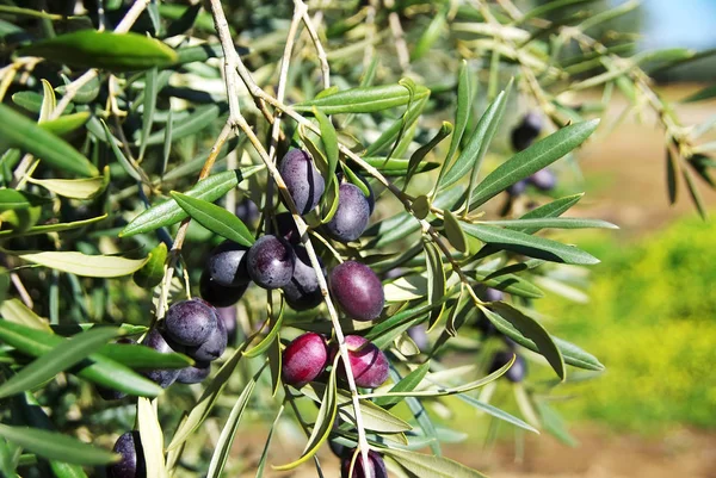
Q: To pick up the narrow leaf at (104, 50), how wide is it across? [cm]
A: about 1.1 centimeters
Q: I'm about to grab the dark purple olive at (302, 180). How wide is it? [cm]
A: about 1.3 centimeters
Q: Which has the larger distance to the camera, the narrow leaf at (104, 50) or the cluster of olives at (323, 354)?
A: the cluster of olives
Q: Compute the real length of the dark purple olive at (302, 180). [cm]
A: about 2.3 centimeters
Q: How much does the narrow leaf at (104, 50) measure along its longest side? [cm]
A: about 4.6 centimeters
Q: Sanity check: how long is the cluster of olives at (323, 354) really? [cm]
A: about 4.0 centimeters
